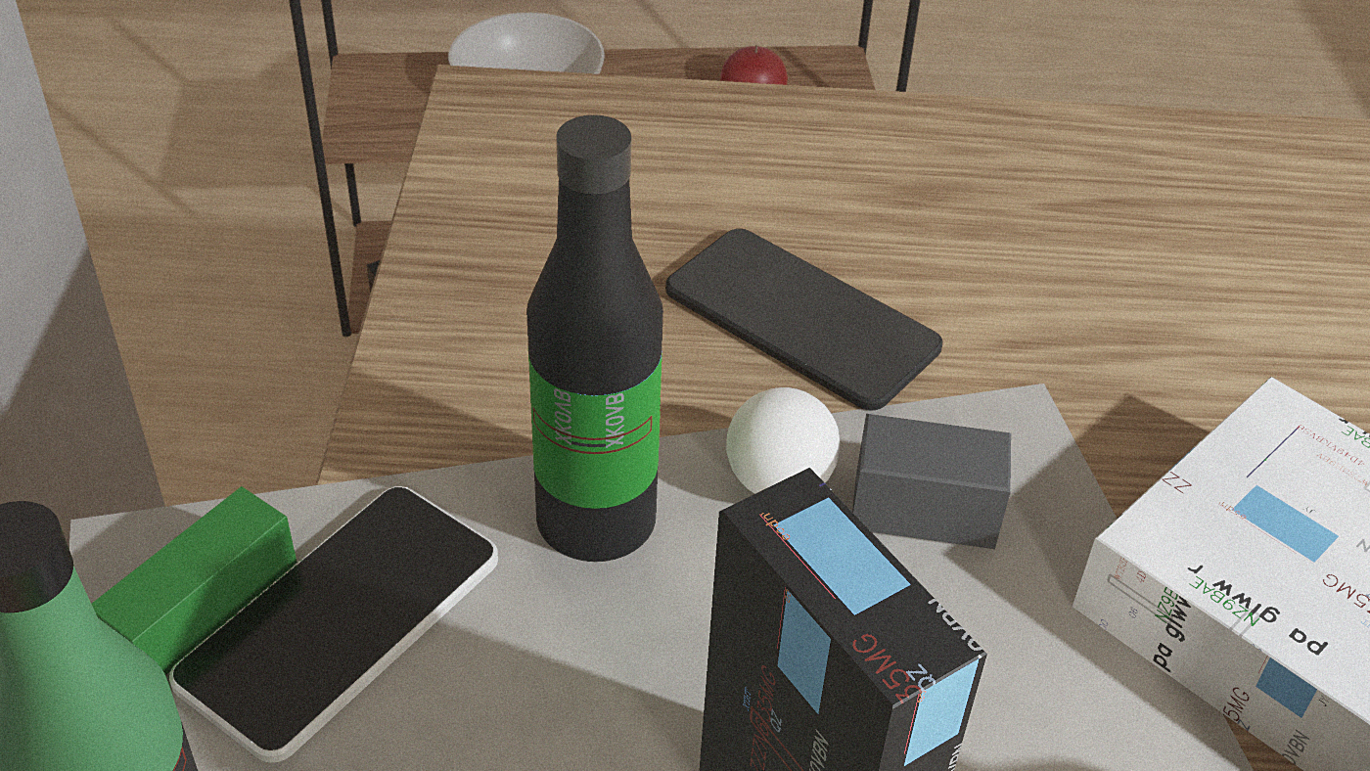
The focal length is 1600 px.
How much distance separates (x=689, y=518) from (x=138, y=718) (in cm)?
32.7

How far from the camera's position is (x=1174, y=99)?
2.384 meters

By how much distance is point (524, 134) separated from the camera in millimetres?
1023

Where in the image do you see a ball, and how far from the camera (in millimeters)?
(781,438), 770 millimeters

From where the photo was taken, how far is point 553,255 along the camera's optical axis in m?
0.674

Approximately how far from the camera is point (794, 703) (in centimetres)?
57.7

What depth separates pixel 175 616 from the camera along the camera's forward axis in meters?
0.708

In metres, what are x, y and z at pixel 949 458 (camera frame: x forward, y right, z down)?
(0.772, 0.128, 0.035)

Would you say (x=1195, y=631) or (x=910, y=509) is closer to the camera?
(x=1195, y=631)

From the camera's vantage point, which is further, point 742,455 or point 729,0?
point 729,0

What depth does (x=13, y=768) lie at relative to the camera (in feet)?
1.727

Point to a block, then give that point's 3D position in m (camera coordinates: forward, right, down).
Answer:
(200,578), at (0.716, -0.217, 0.087)

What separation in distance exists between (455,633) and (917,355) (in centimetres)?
30.0

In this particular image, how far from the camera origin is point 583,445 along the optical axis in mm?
719

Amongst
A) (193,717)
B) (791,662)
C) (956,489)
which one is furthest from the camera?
(956,489)

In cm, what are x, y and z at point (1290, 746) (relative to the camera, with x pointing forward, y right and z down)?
(70.5, 26.7, 15.9)

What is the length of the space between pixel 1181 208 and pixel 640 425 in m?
0.444

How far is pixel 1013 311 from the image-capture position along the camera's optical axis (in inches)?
36.16

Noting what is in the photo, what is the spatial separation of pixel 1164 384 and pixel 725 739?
1.210 ft
